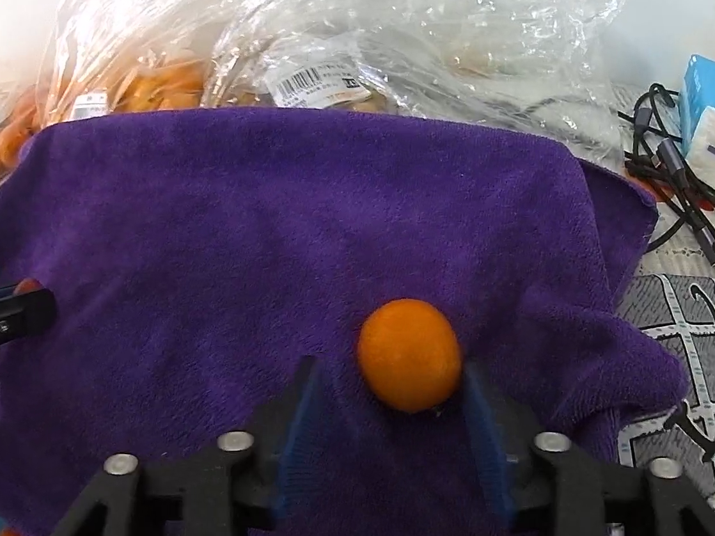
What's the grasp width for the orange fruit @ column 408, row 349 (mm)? 30 mm.
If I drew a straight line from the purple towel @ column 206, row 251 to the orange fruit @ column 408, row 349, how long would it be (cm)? 10.6 cm.
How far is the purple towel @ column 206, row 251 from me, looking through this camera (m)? 0.162 m.
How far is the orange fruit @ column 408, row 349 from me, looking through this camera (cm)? 11.3 cm.
